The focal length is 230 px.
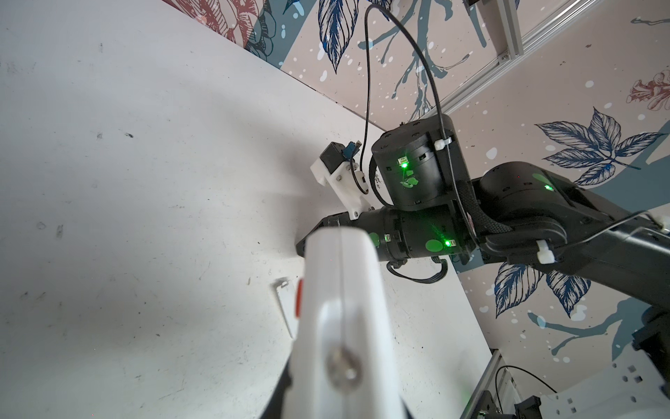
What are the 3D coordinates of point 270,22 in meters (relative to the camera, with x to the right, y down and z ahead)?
(-0.128, -0.342, 0.475)

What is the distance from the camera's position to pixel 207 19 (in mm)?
434

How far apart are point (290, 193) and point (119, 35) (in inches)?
10.97

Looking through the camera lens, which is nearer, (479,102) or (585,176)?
(585,176)

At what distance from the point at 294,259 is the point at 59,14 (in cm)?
36.2

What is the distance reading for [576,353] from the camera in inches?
22.93

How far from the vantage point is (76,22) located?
10.23 inches

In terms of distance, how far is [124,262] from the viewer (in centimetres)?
20.2

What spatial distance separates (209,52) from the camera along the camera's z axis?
38.8 centimetres

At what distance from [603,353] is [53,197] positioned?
3.248 ft

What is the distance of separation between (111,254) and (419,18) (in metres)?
0.707

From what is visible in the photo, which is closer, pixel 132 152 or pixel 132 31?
pixel 132 152

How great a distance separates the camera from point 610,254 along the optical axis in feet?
0.563

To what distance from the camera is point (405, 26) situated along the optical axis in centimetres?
57.2

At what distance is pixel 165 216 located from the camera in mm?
239

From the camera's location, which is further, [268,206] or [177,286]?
[268,206]

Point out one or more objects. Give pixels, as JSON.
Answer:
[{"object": "remote", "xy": [340, 290]}]

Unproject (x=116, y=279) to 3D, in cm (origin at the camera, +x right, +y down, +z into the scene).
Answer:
(-17.9, 5.8, 19.4)
